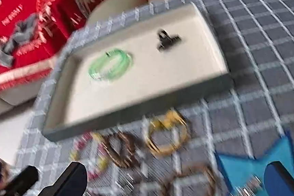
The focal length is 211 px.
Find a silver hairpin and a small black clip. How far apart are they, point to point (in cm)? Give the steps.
Silver hairpin: at (244, 194), depth ~ 17.6 cm
Small black clip: at (167, 40), depth ~ 33.7 cm
Offset across the image ~ 20.4 cm
Depth offset = 33.7 - 17.6 = 16.1 cm
Distance = sqrt(offset across the image**2 + depth offset**2) = sqrt(20.4**2 + 16.1**2) = 26.0 cm
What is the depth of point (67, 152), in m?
0.28
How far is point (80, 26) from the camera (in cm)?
85.6
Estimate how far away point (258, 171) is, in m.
0.19
